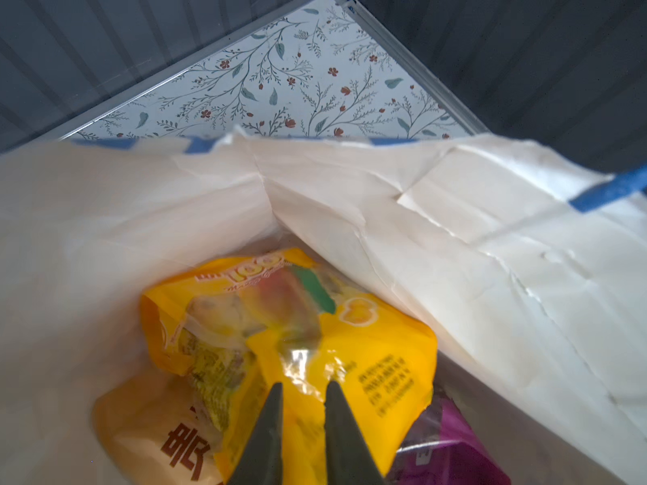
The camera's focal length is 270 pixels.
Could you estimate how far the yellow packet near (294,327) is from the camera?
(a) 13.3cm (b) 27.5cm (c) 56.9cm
a

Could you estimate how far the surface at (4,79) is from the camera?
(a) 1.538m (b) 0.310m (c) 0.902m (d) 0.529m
b

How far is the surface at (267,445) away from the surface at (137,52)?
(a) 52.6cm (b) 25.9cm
a

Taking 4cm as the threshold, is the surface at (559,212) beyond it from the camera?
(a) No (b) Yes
b

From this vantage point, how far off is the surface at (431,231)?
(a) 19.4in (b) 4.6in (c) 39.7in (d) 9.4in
b

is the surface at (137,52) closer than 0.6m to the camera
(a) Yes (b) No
a

